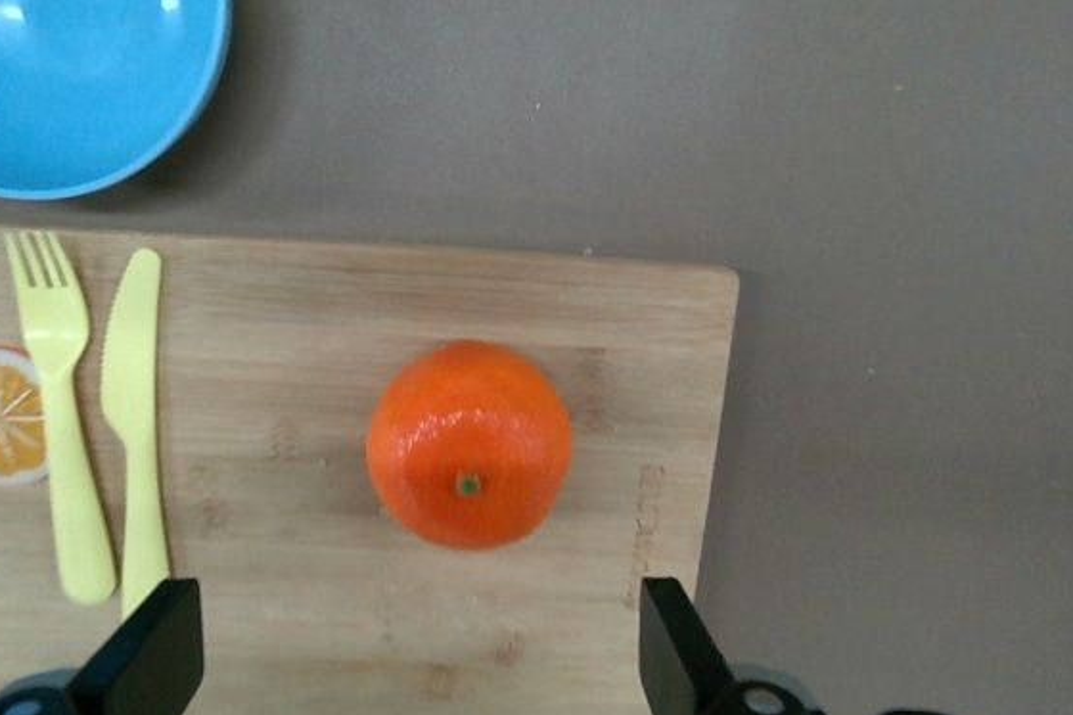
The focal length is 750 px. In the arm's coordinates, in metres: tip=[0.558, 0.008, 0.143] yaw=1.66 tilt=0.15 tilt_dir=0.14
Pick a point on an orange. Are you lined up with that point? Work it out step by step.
Orange: at (470, 439)
Spot straight below the gripper: (437, 432)
Gap right in the picture ≈ 0.011 m
Gap up in the picture ≈ -0.002 m
Picture right, in the arm's axes = (cos(yaw), sin(yaw)) = (cos(1.66), sin(1.66)) = (-0.089, 0.996)
Picture up, in the arm's axes = (-sin(yaw), cos(yaw)) = (-0.996, -0.089)
Move = gap right × picture right + gap up × picture up = 0.011 × (-0.089, 0.996) + (-0.002) × (-0.996, -0.089) = (0.001, 0.011) m
New position = tip + move = (0.558, 0.008) + (0.001, 0.011) = (0.559, 0.019) m
Length of the move = √(0.001² + 0.011²) = 0.011 m
Lined up (within 0.02 m)? 0.011 < 0.02, so yes
